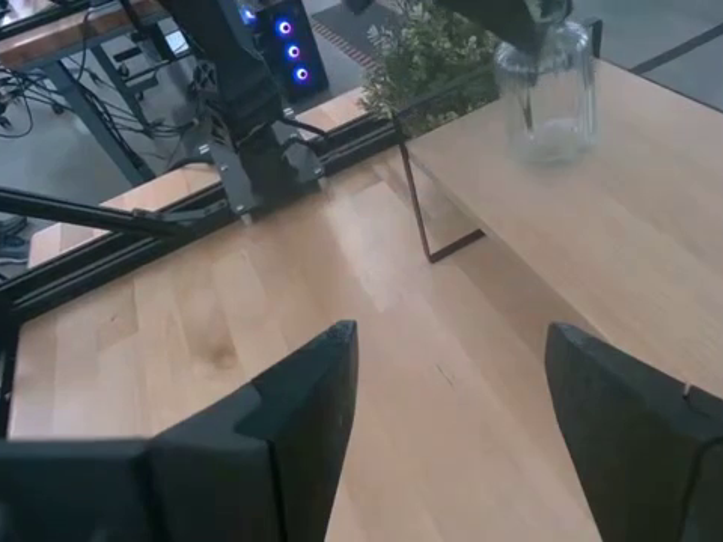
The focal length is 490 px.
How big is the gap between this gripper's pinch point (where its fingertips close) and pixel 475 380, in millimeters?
320

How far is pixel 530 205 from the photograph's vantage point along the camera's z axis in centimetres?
32.6

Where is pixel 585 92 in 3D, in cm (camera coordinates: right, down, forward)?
(14.9, -11.9, 31.0)

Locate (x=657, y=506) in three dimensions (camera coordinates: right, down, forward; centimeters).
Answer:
(3.9, 3.1, 6.1)

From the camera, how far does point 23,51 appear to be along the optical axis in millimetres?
1575

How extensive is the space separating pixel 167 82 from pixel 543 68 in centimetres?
310.4

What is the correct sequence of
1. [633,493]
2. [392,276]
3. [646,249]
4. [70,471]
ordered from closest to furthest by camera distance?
[70,471] → [633,493] → [646,249] → [392,276]

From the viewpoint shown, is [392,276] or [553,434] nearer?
[553,434]

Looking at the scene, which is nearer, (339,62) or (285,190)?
(285,190)

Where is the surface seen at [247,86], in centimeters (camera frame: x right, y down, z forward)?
(-12.6, -20.8, 55.9)

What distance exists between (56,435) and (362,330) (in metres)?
0.316

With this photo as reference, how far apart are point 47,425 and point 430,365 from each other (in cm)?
38.8

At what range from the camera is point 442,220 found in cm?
55.0

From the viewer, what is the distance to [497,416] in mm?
383

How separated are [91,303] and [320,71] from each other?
2433mm

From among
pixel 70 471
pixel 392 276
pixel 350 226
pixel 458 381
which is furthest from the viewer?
pixel 350 226

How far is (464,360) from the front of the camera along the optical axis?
1.396ft

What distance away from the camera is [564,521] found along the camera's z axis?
0.320 metres

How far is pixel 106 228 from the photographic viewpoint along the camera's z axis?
59.3 cm

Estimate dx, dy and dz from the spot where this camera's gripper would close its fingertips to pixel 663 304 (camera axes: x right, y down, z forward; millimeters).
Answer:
(145, 0, 143)

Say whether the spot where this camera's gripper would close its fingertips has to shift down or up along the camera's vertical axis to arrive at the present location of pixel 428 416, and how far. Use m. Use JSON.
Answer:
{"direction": "down", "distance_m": 0.102}

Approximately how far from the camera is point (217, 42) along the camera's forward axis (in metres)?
0.525

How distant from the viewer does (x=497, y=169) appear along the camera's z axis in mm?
356

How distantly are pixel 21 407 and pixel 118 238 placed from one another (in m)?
0.223

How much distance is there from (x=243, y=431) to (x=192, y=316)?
0.524 meters

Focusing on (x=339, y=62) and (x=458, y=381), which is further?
(x=339, y=62)

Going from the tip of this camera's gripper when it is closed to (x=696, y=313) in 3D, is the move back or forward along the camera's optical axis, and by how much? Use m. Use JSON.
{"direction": "forward", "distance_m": 0.134}
